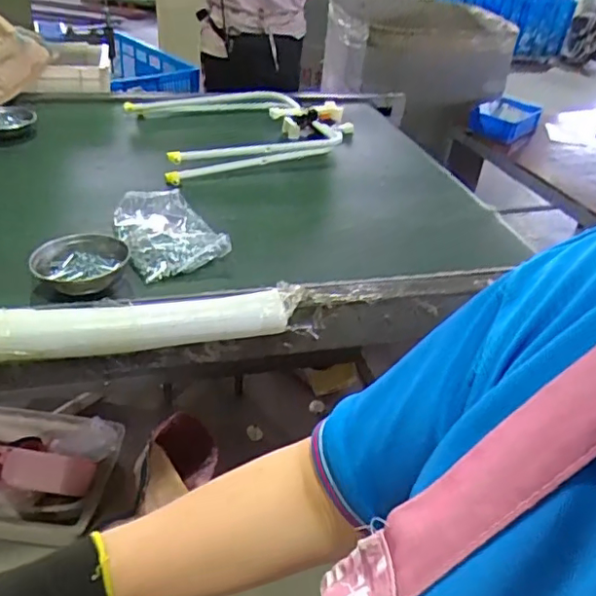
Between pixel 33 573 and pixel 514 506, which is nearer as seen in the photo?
pixel 514 506

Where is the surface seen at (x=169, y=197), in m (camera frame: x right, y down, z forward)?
(-0.272, -0.213, 1.218)

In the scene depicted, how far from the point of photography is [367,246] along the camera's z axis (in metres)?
1.211

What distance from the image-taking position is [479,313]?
29.3cm

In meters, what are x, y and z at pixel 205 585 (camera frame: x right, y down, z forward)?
(-0.060, 0.187, 0.365)

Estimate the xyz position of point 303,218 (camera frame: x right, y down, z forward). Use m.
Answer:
(0.011, -0.172, 1.258)

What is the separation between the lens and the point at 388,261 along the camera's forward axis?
1.183 metres

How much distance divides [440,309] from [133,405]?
4.120 ft

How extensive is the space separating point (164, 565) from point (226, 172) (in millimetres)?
1198

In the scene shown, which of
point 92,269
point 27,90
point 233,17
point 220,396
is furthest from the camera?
point 233,17

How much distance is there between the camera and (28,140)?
1397 mm

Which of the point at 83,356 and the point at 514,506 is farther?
the point at 83,356

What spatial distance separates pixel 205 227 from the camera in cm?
115.7

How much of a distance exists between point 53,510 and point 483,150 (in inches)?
86.90

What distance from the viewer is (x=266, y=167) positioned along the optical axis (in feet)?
4.820

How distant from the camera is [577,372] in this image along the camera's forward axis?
0.221 m

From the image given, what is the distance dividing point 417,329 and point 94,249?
0.591 meters

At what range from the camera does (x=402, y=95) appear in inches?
84.91

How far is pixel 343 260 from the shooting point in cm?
117.1

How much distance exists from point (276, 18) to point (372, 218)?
1469mm

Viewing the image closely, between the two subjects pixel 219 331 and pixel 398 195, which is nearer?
pixel 219 331

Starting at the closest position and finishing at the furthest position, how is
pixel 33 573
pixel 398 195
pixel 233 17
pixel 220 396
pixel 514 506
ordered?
pixel 514 506, pixel 33 573, pixel 398 195, pixel 220 396, pixel 233 17
